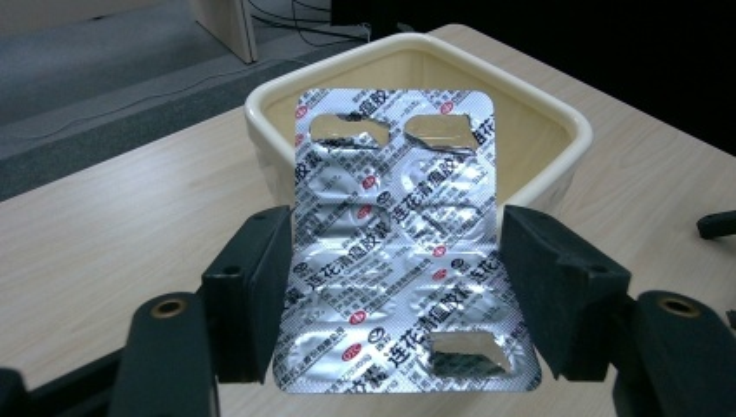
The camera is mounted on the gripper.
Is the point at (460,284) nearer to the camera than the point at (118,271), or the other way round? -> point at (460,284)
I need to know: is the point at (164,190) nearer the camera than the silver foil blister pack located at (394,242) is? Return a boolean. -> False
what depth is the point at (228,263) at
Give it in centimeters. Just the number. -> 7
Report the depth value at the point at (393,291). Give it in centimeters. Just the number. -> 9
